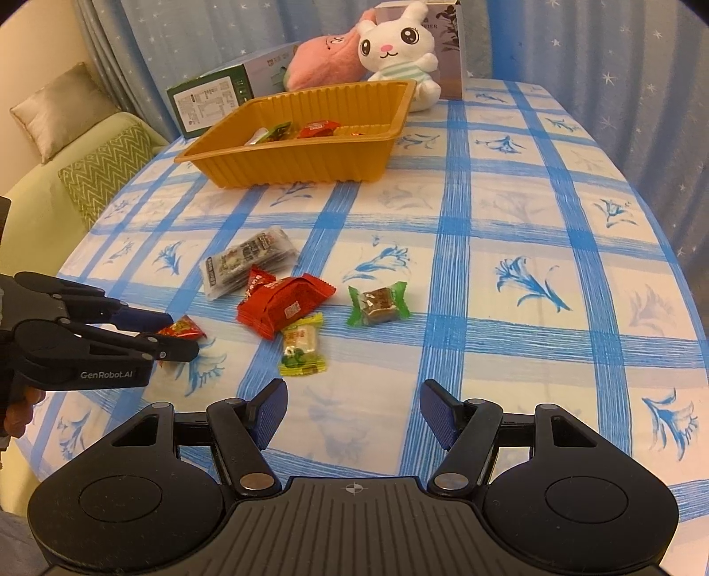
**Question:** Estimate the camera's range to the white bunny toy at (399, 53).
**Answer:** 37.3 centimetres or so.

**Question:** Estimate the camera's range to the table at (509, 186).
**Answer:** 29.9 centimetres or so.

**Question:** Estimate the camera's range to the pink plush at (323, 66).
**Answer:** 47.1 centimetres or so.

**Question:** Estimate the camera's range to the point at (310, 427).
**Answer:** 19.2 centimetres or so.

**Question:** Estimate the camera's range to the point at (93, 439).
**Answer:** 20.4 centimetres or so.

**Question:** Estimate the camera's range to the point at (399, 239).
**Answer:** 27.8 centimetres or so.

